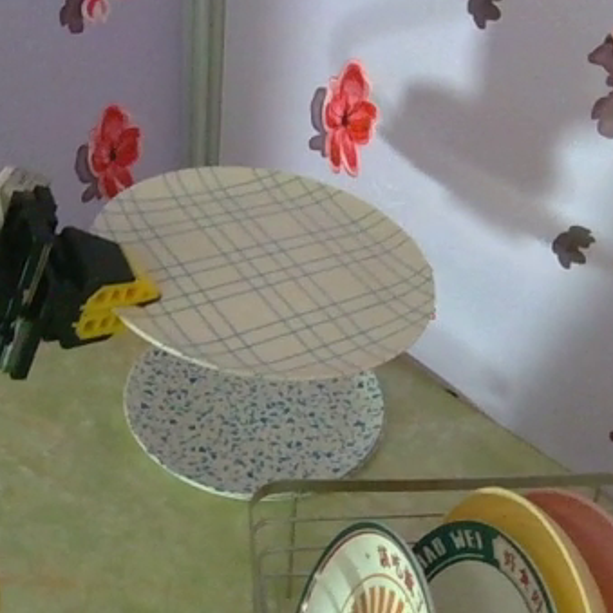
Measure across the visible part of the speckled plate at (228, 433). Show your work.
Real size ~ 23.3 cm
Edges: (128, 416), (377, 443)
Size in pixels = sqrt((377 - 128)**2 + (443 - 416)**2) = 250 px
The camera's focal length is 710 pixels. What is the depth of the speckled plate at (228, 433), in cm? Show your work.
Depth = focal length * real size / size in pixels = 710 * 23.3 / 250 = 66.2 cm
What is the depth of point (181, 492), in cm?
61.2
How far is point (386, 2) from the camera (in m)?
0.646
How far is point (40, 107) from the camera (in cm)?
71.8
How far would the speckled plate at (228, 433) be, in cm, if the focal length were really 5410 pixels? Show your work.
Depth = focal length * real size / size in pixels = 5410 * 23.3 / 250 = 504.2 cm
